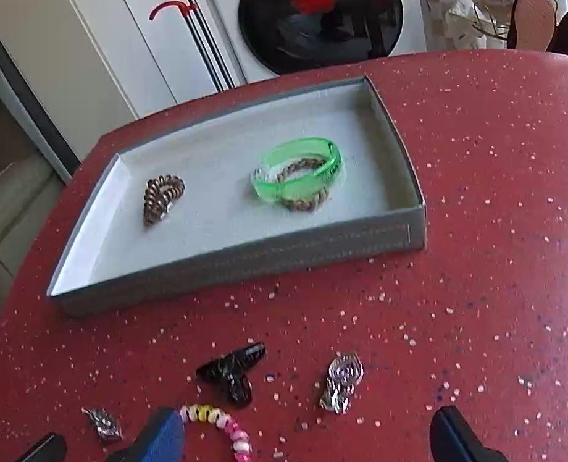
Operator: What's the camera depth reading for the point at column 350, row 34? Answer in cm.
Robot: ~107.5 cm
Operator: From this vantage point, how far off is the point at column 480, row 291? Answer in cm.
Robot: ~19.7 cm
Operator: Checking: how far is the point at column 350, row 34 from the point at column 234, row 408? Answer in cm.
Robot: ~116.5 cm
